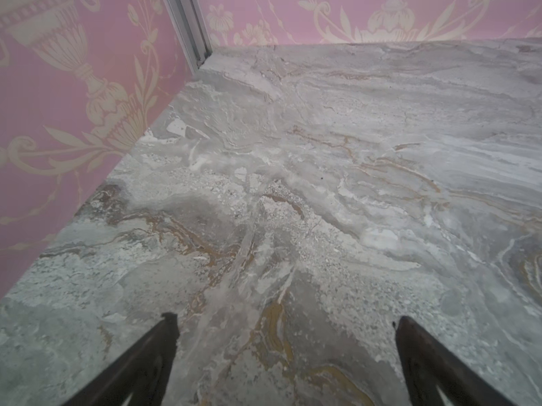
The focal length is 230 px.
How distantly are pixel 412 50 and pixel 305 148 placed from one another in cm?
22.3

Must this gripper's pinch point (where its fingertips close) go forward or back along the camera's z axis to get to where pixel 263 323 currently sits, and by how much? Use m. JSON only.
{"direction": "forward", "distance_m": 0.039}

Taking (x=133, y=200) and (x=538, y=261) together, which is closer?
(x=538, y=261)

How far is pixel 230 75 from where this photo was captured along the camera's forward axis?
1.042 feet

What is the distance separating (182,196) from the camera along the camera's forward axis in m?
0.201

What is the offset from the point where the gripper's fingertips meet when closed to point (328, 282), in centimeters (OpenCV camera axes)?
(3.0, -0.3, 4.5)

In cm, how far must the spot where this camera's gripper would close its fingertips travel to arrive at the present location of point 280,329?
3.9

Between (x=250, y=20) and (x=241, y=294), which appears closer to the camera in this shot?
(x=241, y=294)

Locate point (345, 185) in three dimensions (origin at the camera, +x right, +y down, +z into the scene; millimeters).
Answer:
(60, -13, 179)

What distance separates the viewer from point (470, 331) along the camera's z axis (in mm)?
113

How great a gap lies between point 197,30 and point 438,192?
43.7 centimetres

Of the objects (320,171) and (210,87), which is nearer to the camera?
(320,171)

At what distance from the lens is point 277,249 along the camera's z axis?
0.158 meters

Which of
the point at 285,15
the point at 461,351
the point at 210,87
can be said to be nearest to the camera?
the point at 461,351

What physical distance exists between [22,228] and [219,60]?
301 millimetres

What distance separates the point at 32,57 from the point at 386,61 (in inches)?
14.88

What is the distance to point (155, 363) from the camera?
0.086m

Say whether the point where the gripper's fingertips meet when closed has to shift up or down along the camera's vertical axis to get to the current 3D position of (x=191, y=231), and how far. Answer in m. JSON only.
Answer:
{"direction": "up", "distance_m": 0.029}

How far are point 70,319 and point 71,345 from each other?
0.053 ft

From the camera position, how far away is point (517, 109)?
197mm

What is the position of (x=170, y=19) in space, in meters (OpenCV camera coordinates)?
(-0.161, -0.276, 0.375)

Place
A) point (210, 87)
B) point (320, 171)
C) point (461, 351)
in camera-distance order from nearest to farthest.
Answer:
point (461, 351)
point (320, 171)
point (210, 87)

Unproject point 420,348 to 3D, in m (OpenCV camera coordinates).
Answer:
(0.051, 0.046, 0.075)

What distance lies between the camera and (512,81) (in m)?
0.221

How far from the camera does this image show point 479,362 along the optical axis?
0.106 meters

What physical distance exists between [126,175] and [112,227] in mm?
56

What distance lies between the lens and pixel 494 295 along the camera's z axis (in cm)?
12.0
